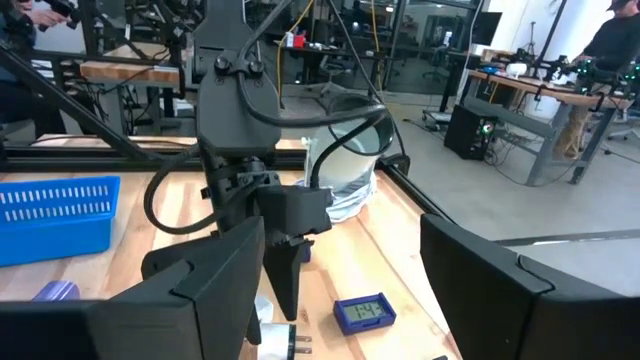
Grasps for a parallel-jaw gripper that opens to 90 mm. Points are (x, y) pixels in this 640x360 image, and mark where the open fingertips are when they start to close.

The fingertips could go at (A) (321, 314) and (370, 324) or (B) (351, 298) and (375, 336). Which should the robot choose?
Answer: B

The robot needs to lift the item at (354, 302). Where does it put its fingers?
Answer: [[351, 295], [375, 339]]

